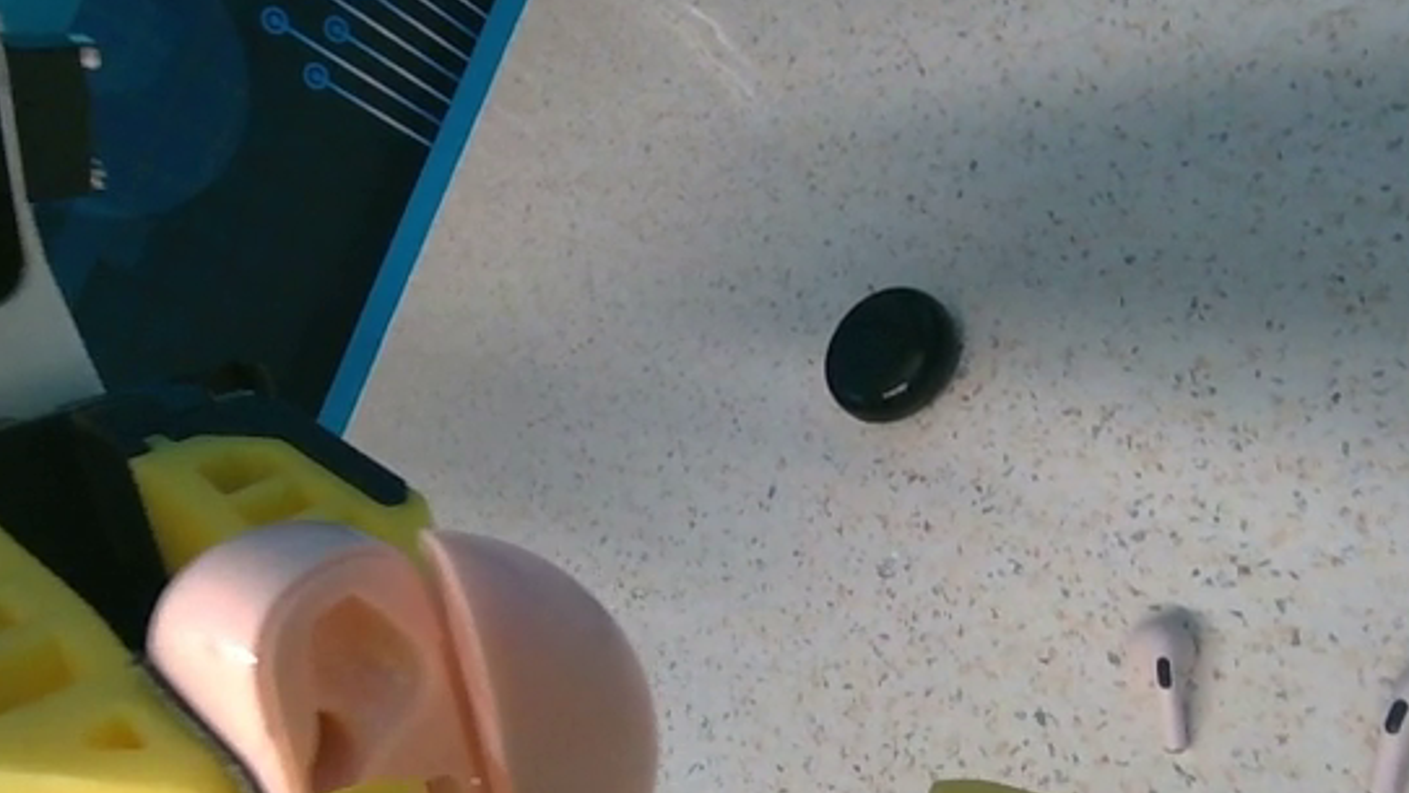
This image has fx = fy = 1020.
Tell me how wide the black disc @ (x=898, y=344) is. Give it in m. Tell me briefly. To grasp the black disc @ (x=898, y=344), the gripper must open about 0.048 meters.
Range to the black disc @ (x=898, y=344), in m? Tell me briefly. The range from the camera to the black disc @ (x=898, y=344) is 0.347 meters.
